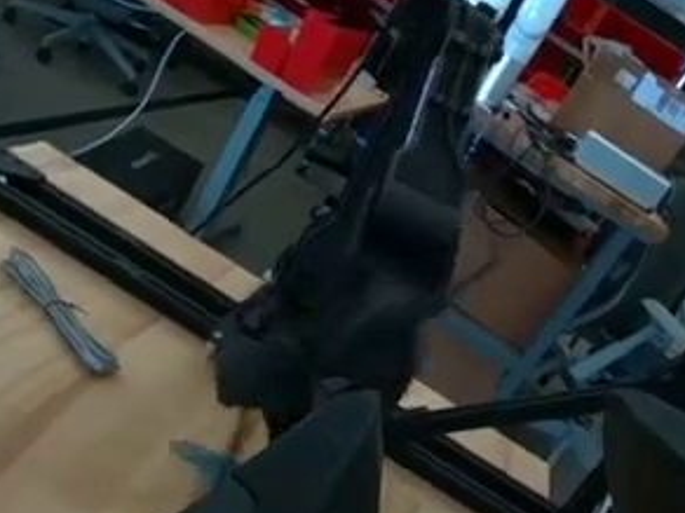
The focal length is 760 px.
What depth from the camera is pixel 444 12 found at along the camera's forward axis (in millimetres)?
644

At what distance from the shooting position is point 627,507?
3.58 inches

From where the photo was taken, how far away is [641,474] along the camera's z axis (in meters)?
0.087

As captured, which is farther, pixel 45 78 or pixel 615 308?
pixel 45 78

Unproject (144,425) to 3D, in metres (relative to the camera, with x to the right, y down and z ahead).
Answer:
(-0.169, 0.147, 0.674)

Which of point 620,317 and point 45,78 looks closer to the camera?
point 620,317

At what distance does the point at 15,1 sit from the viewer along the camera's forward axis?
13.485ft

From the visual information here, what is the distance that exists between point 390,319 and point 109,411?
31.2cm

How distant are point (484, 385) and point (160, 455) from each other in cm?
205.5

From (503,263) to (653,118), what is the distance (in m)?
0.803

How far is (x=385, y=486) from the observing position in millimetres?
767

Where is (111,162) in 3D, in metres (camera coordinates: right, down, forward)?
(-0.829, -0.338, 2.912)

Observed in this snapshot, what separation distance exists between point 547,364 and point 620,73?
111.8 cm

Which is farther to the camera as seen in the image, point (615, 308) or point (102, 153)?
point (102, 153)

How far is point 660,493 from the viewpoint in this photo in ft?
0.268

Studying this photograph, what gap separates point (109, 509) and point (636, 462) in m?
0.556

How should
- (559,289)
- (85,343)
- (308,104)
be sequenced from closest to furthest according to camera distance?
(85,343) → (308,104) → (559,289)

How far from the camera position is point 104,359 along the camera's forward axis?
0.713 m

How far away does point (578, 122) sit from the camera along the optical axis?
2.671 m

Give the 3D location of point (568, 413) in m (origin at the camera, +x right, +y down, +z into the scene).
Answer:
(0.230, 0.159, 0.743)

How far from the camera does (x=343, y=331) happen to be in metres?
0.493

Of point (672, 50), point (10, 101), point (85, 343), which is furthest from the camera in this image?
point (672, 50)
